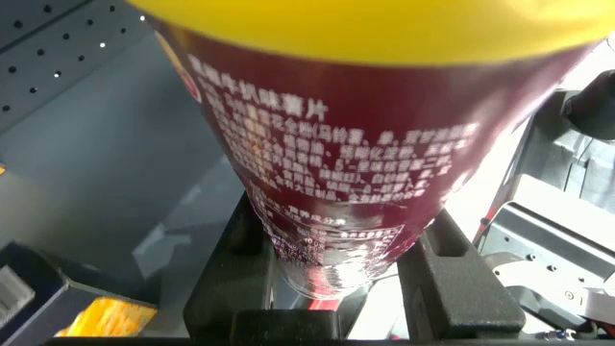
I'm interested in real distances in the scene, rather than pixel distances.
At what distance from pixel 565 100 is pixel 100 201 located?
640 millimetres

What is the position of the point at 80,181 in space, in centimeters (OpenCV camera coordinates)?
(-17.0, 0.3, 23.3)

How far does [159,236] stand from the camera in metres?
0.22

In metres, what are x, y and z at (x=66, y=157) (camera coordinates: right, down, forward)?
(-0.188, -0.016, 0.243)

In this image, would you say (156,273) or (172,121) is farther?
(172,121)

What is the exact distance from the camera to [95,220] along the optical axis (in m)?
0.22

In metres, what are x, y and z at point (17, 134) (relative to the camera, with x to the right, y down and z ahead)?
(-0.233, -0.035, 0.251)

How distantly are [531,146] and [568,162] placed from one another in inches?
2.01

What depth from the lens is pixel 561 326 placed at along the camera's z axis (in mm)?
359

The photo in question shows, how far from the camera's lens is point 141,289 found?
8.00 inches

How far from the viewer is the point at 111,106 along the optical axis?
0.889ft

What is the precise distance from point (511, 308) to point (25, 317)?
0.531 ft

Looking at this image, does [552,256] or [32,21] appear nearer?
[32,21]

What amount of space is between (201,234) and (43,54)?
0.692 ft

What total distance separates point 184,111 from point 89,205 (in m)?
0.11

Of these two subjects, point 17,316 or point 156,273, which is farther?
point 156,273

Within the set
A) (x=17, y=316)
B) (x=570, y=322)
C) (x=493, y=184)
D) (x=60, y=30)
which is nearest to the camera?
(x=17, y=316)

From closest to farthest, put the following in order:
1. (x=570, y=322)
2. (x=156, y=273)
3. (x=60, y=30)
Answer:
(x=156, y=273) < (x=60, y=30) < (x=570, y=322)

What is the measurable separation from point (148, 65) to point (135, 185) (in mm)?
130

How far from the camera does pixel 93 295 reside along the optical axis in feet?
0.47

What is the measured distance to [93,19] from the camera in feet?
0.93

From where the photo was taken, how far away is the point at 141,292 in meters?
0.20

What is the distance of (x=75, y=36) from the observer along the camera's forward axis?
0.28 metres
